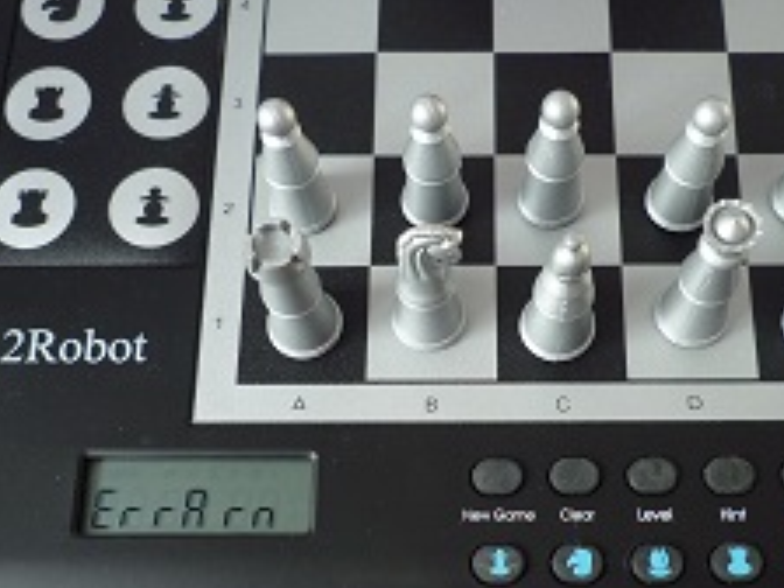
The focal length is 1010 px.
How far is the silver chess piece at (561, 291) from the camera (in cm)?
20.2
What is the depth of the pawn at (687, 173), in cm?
21.3
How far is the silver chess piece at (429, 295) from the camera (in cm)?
21.1
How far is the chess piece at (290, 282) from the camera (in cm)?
20.3
